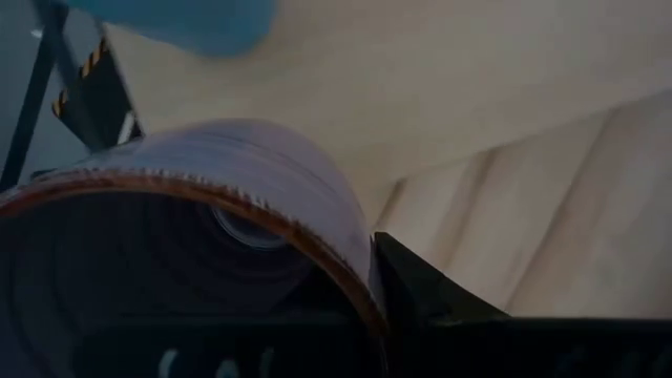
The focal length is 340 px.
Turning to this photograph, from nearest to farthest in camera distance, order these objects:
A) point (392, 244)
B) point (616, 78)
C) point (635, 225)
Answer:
point (392, 244)
point (616, 78)
point (635, 225)

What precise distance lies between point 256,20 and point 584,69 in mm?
166

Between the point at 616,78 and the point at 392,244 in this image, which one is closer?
the point at 392,244

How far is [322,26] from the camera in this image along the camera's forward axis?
0.181 metres

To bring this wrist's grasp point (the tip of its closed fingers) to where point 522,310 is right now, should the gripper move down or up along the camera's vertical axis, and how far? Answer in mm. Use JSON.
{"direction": "down", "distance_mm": 95}

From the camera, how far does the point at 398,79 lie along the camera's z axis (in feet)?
0.588

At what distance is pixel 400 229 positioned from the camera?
0.331 metres

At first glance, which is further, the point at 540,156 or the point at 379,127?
the point at 540,156

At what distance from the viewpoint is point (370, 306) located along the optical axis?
70 millimetres

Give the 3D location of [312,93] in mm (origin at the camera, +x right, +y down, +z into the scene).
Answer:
(-14, -54, 185)

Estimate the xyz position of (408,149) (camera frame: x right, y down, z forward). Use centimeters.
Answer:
(3.8, -2.3, 18.2)

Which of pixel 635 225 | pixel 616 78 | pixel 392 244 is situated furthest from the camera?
pixel 635 225

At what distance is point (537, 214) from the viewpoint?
1.040 feet

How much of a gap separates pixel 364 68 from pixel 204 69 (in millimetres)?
91

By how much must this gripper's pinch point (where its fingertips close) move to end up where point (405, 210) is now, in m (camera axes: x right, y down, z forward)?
(0.055, -0.001, 0.220)

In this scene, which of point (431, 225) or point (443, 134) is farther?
point (431, 225)

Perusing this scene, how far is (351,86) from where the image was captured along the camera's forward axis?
0.598 ft

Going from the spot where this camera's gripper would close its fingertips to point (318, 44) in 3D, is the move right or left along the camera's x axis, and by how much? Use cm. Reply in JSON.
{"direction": "left", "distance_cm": 2.1}

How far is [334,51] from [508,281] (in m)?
0.273

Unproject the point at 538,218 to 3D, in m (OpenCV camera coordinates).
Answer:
(0.188, 0.025, 0.317)

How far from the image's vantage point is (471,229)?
1.064 feet

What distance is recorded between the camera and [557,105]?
172 millimetres

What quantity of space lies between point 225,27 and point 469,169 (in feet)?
0.812

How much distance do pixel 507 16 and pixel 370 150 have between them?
9.6 cm

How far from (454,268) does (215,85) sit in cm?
26.5

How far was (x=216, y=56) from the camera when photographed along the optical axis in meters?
0.185

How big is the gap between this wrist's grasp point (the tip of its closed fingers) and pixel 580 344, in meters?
0.076
